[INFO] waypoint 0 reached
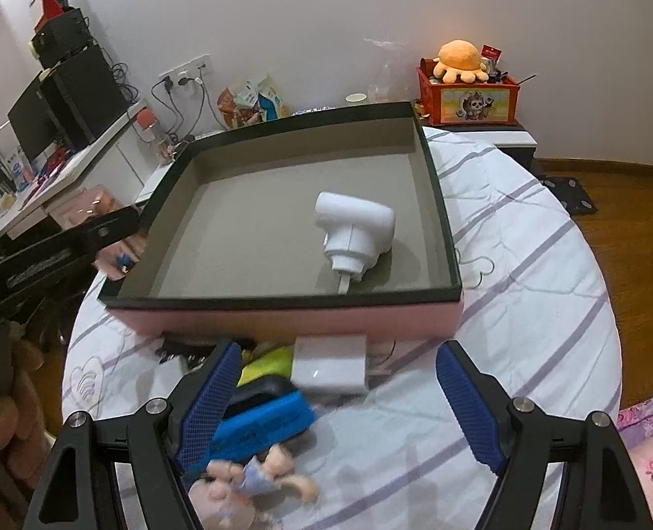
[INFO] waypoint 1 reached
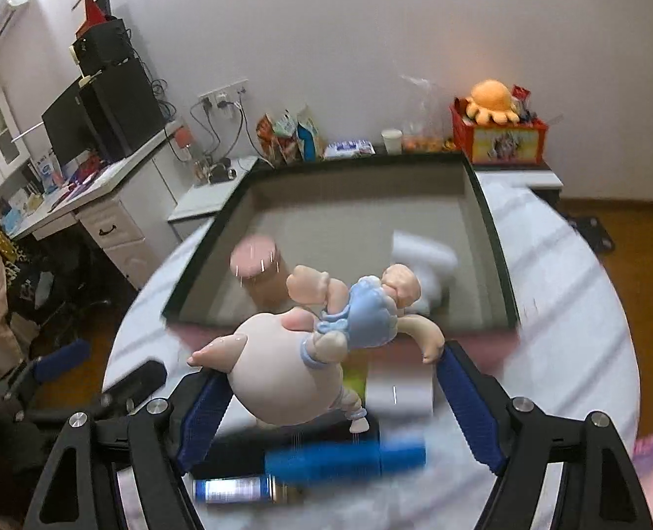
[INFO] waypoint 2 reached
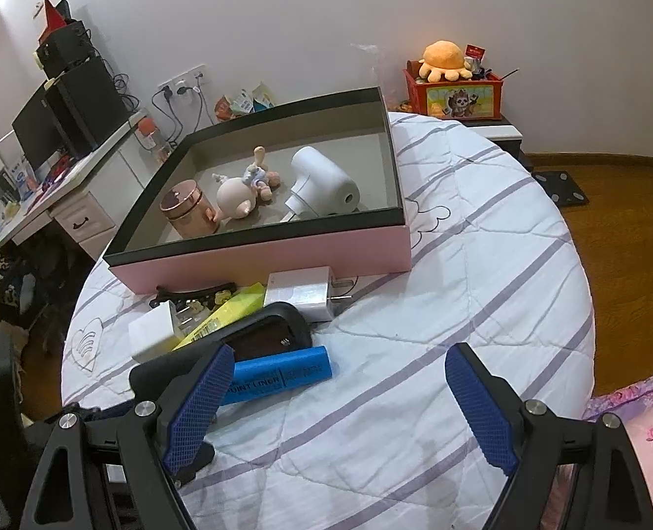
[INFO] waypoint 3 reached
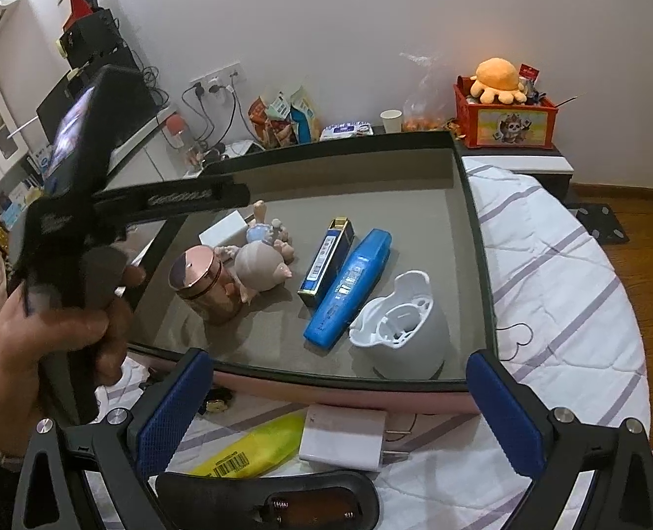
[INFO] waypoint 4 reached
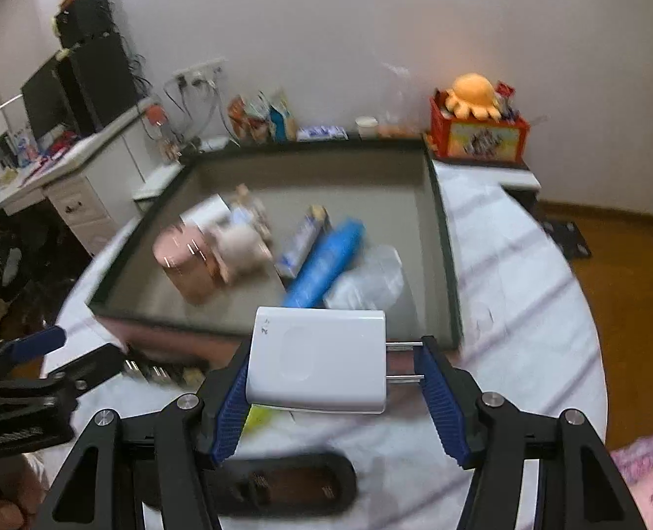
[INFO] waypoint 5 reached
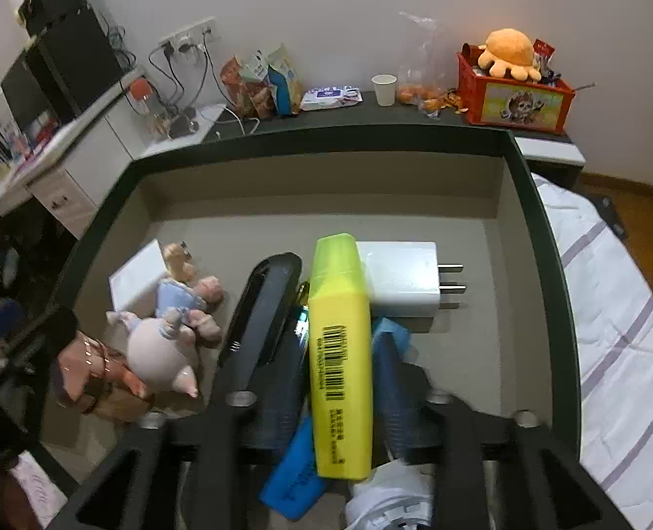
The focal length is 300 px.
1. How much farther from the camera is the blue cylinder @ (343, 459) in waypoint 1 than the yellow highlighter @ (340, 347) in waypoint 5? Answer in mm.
47 millimeters.
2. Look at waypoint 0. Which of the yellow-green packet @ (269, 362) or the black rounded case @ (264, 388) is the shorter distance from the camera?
The black rounded case.
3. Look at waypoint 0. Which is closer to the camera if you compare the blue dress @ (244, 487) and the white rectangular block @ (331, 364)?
The blue dress.
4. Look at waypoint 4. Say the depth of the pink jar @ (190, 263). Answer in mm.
224 millimeters.
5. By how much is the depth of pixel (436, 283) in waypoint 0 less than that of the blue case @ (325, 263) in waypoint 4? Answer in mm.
32 millimeters.
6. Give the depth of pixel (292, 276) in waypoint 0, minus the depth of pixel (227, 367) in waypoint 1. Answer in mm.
156 millimeters.
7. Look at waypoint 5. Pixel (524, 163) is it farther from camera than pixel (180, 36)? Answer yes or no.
No.
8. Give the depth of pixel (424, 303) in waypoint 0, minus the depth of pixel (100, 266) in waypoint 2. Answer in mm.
-180 millimeters.
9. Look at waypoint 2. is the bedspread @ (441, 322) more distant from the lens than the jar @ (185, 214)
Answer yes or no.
No.
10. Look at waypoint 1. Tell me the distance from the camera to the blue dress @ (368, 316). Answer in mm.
98 millimeters.
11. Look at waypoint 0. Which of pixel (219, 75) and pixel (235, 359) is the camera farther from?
Pixel (219, 75).
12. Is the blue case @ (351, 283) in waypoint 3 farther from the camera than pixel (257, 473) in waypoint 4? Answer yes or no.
Yes.
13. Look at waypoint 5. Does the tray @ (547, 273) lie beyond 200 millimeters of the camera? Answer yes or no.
No.
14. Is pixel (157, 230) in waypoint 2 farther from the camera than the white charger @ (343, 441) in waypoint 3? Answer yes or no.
Yes.
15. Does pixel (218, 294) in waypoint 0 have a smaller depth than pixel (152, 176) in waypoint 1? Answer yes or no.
Yes.
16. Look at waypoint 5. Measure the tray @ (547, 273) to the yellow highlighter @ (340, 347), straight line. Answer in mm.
91 millimeters.
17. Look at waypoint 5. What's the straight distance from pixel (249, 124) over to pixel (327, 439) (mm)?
1006 millimeters.
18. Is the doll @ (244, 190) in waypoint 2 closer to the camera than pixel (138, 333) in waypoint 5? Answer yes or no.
No.
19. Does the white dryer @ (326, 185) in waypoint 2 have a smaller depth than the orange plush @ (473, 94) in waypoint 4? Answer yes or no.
Yes.
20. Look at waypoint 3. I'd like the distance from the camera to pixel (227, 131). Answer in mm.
1174 millimeters.
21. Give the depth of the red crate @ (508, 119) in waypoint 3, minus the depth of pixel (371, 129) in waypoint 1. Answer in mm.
-380 millimeters.
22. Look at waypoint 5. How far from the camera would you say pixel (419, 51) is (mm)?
684 millimeters.
